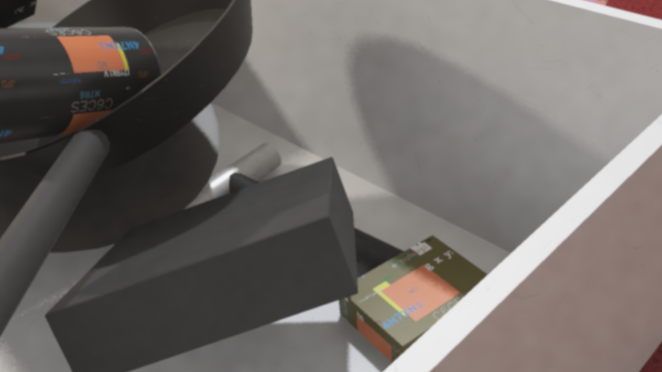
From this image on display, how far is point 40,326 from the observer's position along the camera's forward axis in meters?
0.551

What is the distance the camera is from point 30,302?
0.573 meters

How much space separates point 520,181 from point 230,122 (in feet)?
1.157

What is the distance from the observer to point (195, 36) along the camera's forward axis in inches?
22.24

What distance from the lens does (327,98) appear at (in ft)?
2.157

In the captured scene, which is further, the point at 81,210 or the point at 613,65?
the point at 81,210

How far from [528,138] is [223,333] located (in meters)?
0.264

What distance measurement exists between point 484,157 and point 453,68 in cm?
7.4

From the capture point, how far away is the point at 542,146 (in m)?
0.507

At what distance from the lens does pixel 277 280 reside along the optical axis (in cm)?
37.1

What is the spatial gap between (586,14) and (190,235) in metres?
0.274

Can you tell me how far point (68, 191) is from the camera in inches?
14.68

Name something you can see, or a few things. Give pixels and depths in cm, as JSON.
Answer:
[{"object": "can", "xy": [36, 79], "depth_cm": 40.6}, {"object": "pan", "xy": [127, 132], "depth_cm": 44.7}, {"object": "box", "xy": [211, 274], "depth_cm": 37.1}]

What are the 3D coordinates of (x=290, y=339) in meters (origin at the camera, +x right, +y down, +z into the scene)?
(-0.029, 0.112, 0.523)

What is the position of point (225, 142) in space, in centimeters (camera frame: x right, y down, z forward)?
(-10.9, -4.5, 74.5)

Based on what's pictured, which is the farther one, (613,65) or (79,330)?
(613,65)

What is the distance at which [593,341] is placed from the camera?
1.182ft
